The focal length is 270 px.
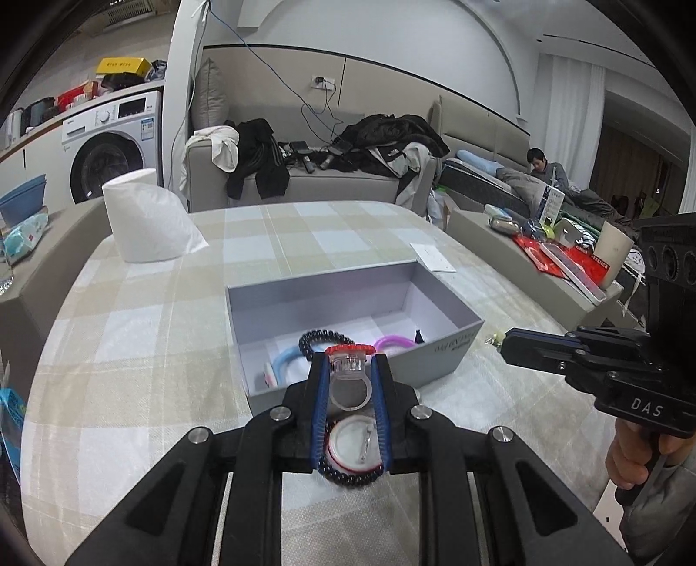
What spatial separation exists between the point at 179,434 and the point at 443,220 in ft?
5.78

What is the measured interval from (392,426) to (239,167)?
121.0 centimetres

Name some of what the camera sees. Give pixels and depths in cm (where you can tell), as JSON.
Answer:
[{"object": "clear plastic ring", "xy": [349, 383]}, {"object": "checked counter", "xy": [131, 348], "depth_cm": 18.7}, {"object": "grey cardboard box", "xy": [448, 357], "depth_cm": 19.8}]

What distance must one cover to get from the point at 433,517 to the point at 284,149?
5.034ft

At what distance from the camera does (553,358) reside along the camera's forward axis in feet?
0.36

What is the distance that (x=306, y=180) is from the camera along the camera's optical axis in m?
1.13

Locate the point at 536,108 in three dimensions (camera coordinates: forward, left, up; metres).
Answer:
(2.111, -2.394, 2.398)

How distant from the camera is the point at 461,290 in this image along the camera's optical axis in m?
0.35

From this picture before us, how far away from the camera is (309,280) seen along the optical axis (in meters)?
0.21

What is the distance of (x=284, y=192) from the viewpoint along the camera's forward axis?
1111 mm

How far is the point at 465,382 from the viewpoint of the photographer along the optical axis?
22.1 centimetres

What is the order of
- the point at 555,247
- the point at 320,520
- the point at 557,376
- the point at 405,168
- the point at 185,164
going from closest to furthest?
the point at 320,520, the point at 557,376, the point at 555,247, the point at 185,164, the point at 405,168

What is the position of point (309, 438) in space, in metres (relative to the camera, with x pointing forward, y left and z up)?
(0.071, 0.011, -0.042)

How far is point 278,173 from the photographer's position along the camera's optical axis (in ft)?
3.56

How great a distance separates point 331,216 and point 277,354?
0.34 meters

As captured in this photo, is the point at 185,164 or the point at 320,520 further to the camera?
the point at 185,164

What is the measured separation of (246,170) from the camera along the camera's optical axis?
3.352 ft

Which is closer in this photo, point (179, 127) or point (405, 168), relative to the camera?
point (179, 127)
